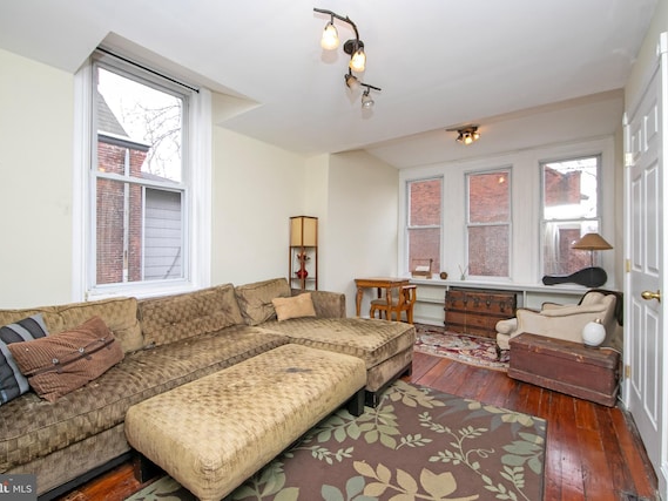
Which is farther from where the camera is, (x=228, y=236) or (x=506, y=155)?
(x=506, y=155)

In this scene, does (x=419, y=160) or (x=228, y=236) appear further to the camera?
(x=419, y=160)

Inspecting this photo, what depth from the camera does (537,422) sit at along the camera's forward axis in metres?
2.13

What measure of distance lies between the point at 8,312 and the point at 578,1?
3487 millimetres

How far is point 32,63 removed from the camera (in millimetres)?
2039

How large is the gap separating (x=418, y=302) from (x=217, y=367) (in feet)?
12.4

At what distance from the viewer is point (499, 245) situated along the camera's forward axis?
186 inches

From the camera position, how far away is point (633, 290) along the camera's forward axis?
2.17 metres

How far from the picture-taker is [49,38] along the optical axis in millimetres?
1842

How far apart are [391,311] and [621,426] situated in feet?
8.07

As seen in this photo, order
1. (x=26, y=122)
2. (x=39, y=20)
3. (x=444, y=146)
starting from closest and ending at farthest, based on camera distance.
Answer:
(x=39, y=20) → (x=26, y=122) → (x=444, y=146)

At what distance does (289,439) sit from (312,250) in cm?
278

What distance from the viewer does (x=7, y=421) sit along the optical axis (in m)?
1.34

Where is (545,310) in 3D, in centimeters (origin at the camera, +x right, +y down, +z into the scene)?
(209, 59, 315)

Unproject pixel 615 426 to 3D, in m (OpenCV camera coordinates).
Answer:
(1.85, 1.16, 2.10)

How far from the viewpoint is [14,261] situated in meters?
1.99

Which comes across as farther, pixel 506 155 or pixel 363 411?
pixel 506 155

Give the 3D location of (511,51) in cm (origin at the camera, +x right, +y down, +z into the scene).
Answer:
(109, -123, 197)

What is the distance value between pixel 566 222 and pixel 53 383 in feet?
17.5

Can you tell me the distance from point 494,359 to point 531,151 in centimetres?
295

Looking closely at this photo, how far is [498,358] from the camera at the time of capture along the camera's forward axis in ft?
11.0

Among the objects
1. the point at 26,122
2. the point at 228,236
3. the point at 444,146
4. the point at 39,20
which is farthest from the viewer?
the point at 444,146

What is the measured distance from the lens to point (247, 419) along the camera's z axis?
1404 mm
